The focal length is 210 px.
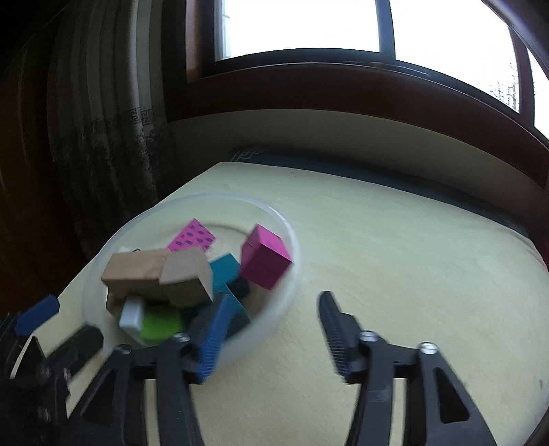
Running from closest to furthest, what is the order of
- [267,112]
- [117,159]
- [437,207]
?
[437,207] → [267,112] → [117,159]

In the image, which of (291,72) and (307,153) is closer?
(291,72)

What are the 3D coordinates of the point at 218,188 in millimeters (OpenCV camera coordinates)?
(-107, -99, 353)

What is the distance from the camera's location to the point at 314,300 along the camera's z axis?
18.3 cm

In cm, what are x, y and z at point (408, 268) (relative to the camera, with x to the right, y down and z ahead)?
(14.2, 2.6, 20.4)

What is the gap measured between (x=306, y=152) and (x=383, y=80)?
23.7cm

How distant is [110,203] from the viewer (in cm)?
55.7

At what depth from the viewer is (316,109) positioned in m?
0.364

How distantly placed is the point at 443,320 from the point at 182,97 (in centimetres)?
72.3

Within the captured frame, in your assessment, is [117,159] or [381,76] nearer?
[381,76]

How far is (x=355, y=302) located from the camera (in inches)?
7.01

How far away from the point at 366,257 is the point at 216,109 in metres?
0.491

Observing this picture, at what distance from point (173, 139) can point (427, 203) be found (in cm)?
71.5

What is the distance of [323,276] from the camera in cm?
20.2

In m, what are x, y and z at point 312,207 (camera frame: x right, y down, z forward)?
(0.047, -0.053, 0.297)

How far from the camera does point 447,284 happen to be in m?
0.182

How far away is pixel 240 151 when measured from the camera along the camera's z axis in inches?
18.69

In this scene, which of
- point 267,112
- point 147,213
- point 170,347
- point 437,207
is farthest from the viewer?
point 267,112

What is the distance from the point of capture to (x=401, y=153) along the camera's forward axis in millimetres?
352

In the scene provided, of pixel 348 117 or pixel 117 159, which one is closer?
pixel 348 117

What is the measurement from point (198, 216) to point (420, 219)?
316 millimetres

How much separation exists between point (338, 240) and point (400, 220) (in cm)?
11.3

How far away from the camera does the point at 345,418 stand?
0.102m
